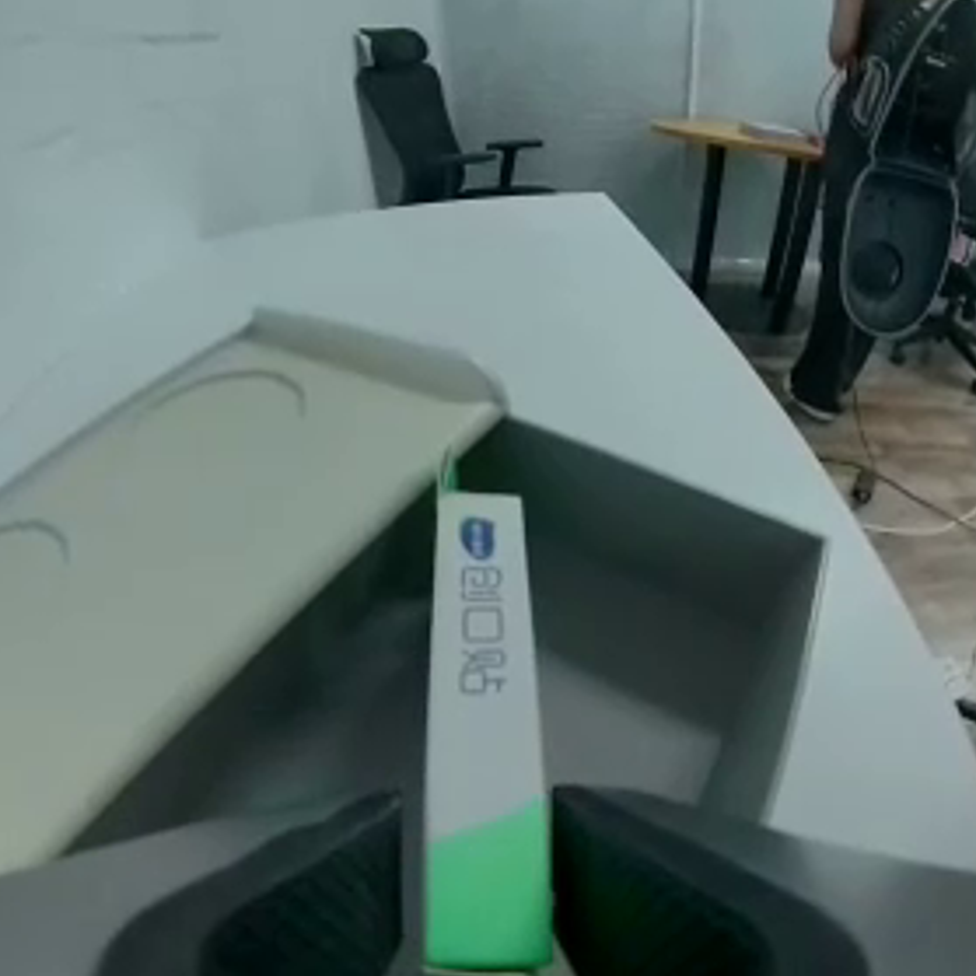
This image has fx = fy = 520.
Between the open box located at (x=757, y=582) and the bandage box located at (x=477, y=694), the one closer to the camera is the bandage box.
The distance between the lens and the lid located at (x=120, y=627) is 109 mm.
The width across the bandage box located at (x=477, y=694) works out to 22 mm.
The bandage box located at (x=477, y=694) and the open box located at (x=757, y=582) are 100 mm apart.
